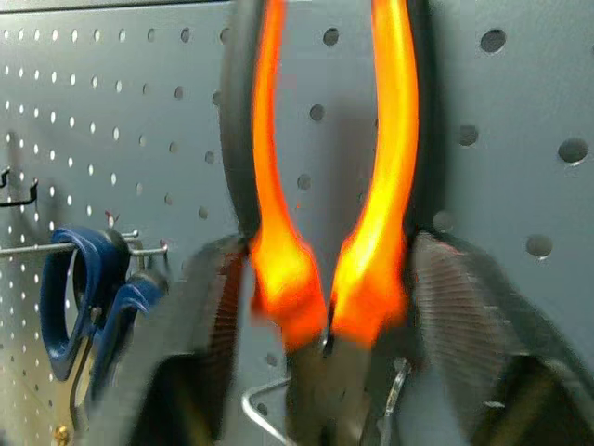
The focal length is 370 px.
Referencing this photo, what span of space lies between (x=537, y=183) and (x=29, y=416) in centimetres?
43.1

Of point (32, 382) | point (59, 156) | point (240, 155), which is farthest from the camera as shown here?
point (32, 382)

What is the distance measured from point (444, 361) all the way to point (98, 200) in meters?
0.212

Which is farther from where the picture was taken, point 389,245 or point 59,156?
point 59,156

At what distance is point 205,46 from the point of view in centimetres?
15.8

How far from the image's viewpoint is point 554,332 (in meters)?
0.063

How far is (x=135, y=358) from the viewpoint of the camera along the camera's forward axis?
0.061m

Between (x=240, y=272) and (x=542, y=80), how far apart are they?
9.1cm

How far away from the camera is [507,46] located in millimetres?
97

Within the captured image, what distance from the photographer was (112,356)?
168 mm

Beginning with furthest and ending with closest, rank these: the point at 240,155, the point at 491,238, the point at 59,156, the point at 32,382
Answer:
the point at 32,382
the point at 59,156
the point at 491,238
the point at 240,155

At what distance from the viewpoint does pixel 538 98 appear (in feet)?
0.312

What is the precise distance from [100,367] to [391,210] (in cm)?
15.6

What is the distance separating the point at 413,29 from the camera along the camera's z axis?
8.6 centimetres

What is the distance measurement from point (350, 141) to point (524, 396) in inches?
3.50

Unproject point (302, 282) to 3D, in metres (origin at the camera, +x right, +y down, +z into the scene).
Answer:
(0.002, 0.015, 0.087)

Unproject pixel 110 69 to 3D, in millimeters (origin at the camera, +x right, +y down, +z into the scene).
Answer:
(-99, -83, 199)

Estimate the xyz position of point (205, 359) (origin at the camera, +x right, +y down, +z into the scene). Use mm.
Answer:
(-15, 23, 61)

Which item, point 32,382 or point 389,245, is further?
point 32,382

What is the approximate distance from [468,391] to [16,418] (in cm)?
44.2

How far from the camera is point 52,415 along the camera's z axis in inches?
11.96

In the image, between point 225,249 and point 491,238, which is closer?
point 225,249

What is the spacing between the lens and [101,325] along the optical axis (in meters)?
0.171
